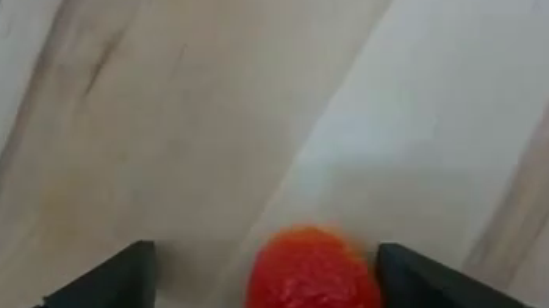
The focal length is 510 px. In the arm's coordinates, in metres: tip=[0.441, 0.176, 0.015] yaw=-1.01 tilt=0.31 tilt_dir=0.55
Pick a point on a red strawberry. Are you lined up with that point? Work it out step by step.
Red strawberry: at (312, 286)
Where the gripper would land: (268, 263)
Gap right in the image ≈ 0.006 m
Gap up in the image ≈ -0.001 m
Image right, in the arm's axes = (cos(yaw), sin(yaw)) = (cos(-1.01), sin(-1.01)) = (0.532, -0.847)
Image up, in the arm's axes = (-sin(yaw), cos(yaw)) = (0.847, 0.532)
Move = gap right × image right + gap up × image up = 0.006 × (0.532, -0.847) + (-0.001) × (0.847, 0.532) = (0.002, -0.006) m
New position = tip + move = (0.441, 0.176) + (0.002, -0.006) = (0.443, 0.170) m
Length of the move = √(0.002² + (-0.006)²) = 0.006 m
Lined up (within 0.02 m)? 0.006 < 0.02, so yes
